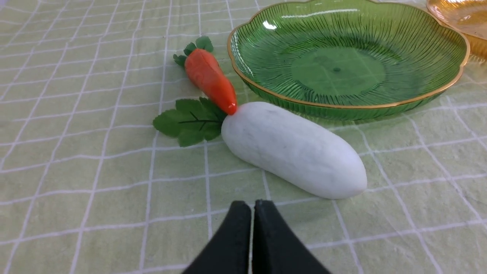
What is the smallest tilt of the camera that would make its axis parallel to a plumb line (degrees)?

48

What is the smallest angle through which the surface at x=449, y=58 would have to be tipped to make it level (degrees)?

50

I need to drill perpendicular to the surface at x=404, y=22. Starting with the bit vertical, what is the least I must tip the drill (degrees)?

45

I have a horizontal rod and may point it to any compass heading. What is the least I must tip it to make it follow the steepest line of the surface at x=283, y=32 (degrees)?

52

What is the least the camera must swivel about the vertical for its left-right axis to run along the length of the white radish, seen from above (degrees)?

38

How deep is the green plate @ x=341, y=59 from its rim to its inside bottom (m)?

0.037

